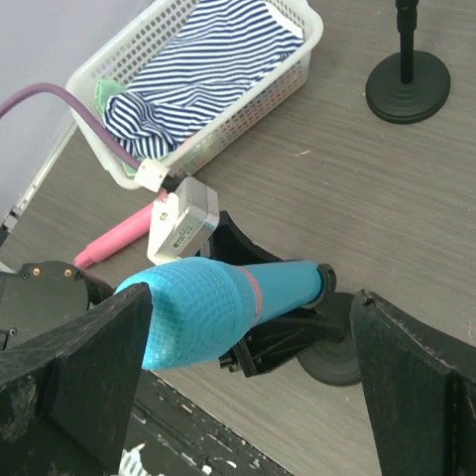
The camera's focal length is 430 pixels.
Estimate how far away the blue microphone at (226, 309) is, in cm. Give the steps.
True size ≈ 3.8 cm
Edge pixels: (213, 260), (236, 342)
Size in the image = sqrt((236 - 213)^2 + (342 - 260)^2) = 85 px
Distance from the camera = focal length * true size / size in the image = 430 * 3.8 / 85 = 19.2 cm
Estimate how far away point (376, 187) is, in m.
0.568
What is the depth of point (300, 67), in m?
0.592
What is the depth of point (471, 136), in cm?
54.8
